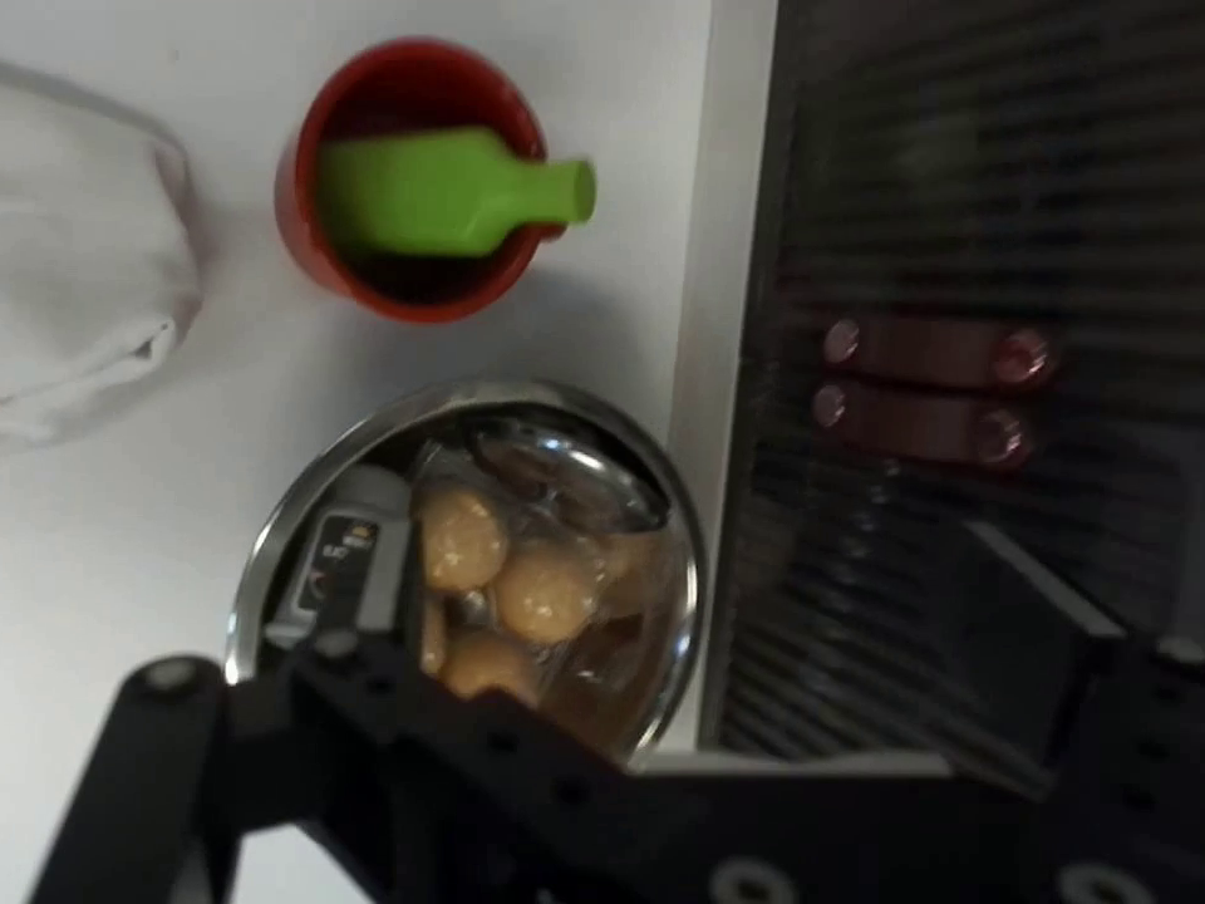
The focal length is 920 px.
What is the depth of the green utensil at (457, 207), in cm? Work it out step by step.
Actual size ~ 4.2 cm
Edges: (452, 130), (461, 255)
Apparent size = sqrt((461 - 452)**2 + (255 - 130)**2) = 125 px
Depth = focal length * actual size / apparent size = 920 * 4.2 / 125 = 30.9 cm
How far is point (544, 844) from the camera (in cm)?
8.0
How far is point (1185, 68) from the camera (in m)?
0.246
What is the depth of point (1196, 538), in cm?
24.5
